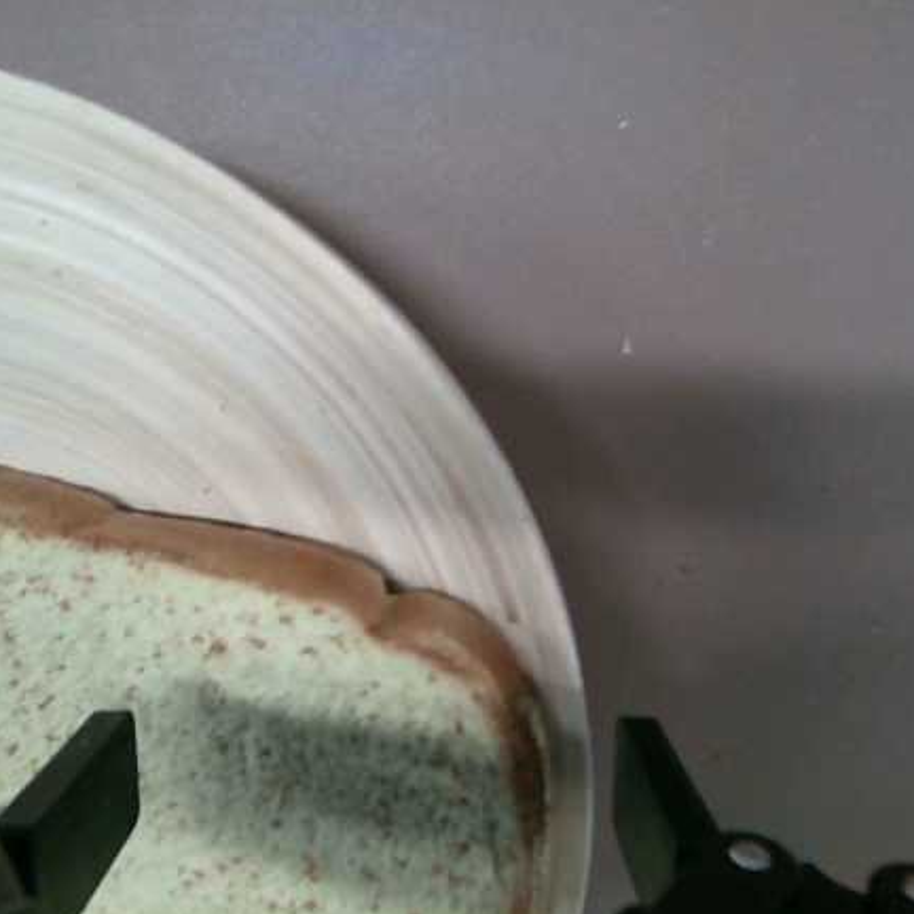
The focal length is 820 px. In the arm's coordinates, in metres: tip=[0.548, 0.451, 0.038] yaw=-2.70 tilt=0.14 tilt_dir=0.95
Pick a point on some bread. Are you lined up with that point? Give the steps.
Bread: at (339, 728)
Where the gripper would land: (383, 735)
Gap right in the picture ≈ -0.007 m
Gap up in the picture ≈ 0.007 m
Picture right, in the arm's axes = (cos(yaw), sin(yaw)) = (cos(-2.70), sin(-2.70)) = (-0.904, -0.427)
Picture up, in the arm's axes = (-sin(yaw), cos(yaw)) = (0.427, -0.904)
Move = gap right · picture right + gap up · picture up = -0.007 · (-0.904, -0.427) + 0.007 · (0.427, -0.904) = (0.009, -0.003) m
Target = tip + move = (0.548, 0.451) + (0.009, -0.003) = (0.557, 0.448) m
Length of the move = √(0.009² + (-0.003)²) = 0.009 m
Lined up (within 0.02 m)? 0.009 < 0.02, so yes
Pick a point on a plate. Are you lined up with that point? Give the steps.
Plate: at (5, 276)
Where the gripper would land: (383, 735)
Gap right in the picture ≈ -0.078 m
Gap up in the picture ≈ 0.092 m
Picture right, in the arm's axes = (cos(yaw), sin(yaw)) = (cos(-2.70), sin(-2.70)) = (-0.904, -0.427)
Picture up, in the arm's axes = (-sin(yaw), cos(yaw)) = (0.427, -0.904)
Move = gap right · picture right + gap up · picture up = -0.078 · (-0.904, -0.427) + 0.092 · (0.427, -0.904) = (0.110, -0.050) m
Target = tip + move = (0.548, 0.451) + (0.110, -0.050) = (0.658, 0.401) m
Length of the move = √(0.110² + (-0.050)²) = 0.121 m
Lined up (within 0.02 m)? 0.121 ≥ 0.02, so no
